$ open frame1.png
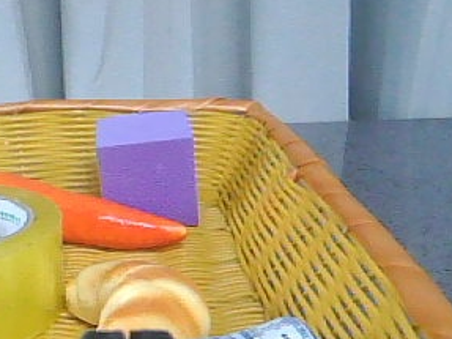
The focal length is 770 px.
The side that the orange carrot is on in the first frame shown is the left.
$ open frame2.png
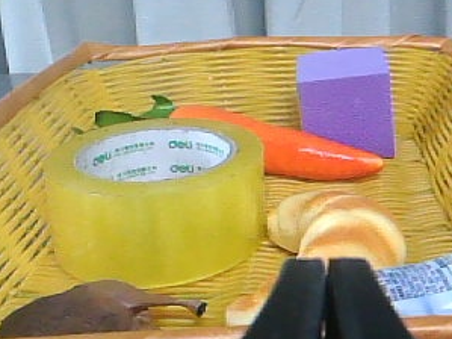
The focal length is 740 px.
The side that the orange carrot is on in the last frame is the right.
